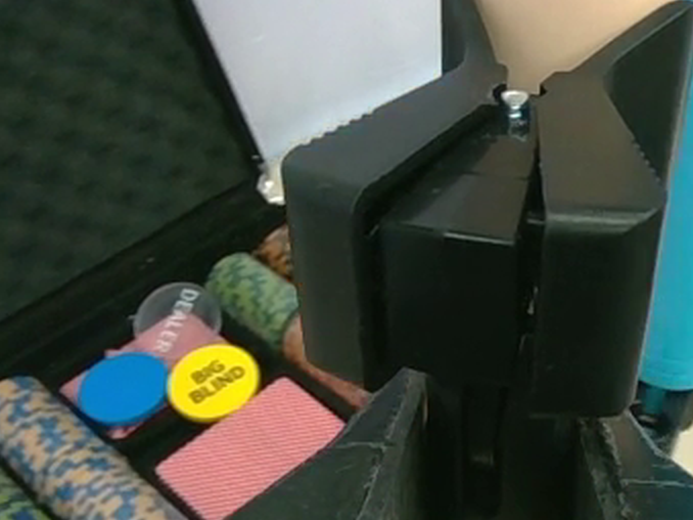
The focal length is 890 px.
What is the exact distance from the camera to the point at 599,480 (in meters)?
0.095

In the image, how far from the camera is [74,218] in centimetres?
57.3

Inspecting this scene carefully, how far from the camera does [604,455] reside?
101mm

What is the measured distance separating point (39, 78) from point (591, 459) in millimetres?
510

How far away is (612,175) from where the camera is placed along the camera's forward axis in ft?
0.283

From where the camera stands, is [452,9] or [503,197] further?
[452,9]

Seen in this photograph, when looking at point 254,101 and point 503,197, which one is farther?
point 254,101

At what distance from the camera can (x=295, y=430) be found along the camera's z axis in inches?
19.40

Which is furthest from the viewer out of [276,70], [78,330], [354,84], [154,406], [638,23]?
[354,84]

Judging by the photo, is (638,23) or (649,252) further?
(638,23)

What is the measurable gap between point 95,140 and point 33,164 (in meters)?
0.040

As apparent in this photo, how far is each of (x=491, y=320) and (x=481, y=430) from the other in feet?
0.085

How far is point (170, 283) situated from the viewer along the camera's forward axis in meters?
0.571

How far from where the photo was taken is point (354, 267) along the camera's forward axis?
0.087 m

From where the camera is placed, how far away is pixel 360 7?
745mm

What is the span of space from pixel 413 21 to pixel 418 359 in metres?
0.730

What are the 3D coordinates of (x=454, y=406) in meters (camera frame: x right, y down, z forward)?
(0.014, 0.018, 0.108)

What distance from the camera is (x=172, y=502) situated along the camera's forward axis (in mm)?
474

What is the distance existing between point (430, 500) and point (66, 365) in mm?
457

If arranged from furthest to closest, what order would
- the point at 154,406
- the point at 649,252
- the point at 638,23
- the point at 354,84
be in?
the point at 354,84
the point at 154,406
the point at 638,23
the point at 649,252

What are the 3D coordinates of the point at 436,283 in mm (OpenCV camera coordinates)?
(9, 2, 87)

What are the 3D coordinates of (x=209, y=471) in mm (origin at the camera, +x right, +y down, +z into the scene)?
(-69, 111, 478)
